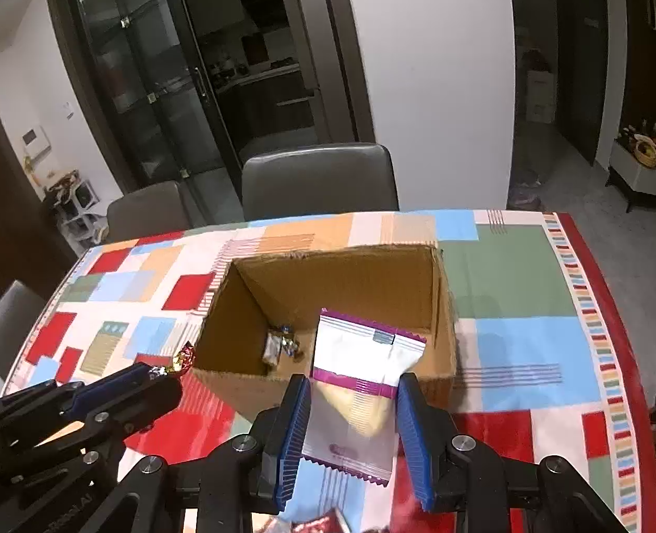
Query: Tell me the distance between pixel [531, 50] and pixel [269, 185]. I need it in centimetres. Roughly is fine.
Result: 318 cm.
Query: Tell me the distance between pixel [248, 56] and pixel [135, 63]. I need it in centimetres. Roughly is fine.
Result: 235 cm.
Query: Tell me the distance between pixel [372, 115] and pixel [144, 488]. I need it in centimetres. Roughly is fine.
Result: 136 cm.
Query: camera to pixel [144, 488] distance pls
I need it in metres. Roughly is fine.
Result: 0.05 m.
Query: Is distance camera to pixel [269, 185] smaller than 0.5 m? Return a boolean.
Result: False
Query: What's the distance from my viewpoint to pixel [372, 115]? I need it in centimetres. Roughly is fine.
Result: 121 cm.
